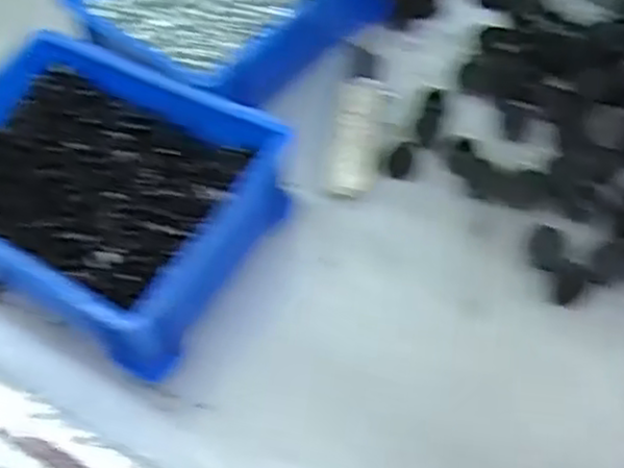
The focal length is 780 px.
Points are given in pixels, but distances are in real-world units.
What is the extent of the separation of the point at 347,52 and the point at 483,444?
0.276 meters

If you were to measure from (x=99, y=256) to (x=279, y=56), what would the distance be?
0.581 ft

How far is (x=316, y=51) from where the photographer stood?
51.6cm

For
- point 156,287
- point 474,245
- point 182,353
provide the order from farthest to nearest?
point 474,245
point 182,353
point 156,287

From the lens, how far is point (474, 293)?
43.1cm

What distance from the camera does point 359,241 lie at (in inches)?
17.67

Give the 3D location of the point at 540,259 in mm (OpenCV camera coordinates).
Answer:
(125, 13, 432)

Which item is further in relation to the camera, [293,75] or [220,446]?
[293,75]

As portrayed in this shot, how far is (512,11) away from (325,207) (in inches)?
8.92

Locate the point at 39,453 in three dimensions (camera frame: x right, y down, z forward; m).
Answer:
(-0.133, 0.107, 0.383)

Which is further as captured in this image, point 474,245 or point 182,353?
point 474,245

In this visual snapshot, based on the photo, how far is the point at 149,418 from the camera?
0.401 m

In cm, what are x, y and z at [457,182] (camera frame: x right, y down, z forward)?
(8.7, -3.1, 46.7)

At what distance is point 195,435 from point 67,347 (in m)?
0.089

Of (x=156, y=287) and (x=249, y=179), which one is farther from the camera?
(x=249, y=179)

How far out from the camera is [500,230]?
44.7 centimetres

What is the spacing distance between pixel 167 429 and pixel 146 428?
1.1 centimetres

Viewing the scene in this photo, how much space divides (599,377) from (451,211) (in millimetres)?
121

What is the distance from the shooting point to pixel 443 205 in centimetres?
46.0

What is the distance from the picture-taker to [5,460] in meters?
0.387

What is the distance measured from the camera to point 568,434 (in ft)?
1.274

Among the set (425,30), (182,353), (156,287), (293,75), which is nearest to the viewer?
(156,287)

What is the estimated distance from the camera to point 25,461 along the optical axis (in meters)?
0.384
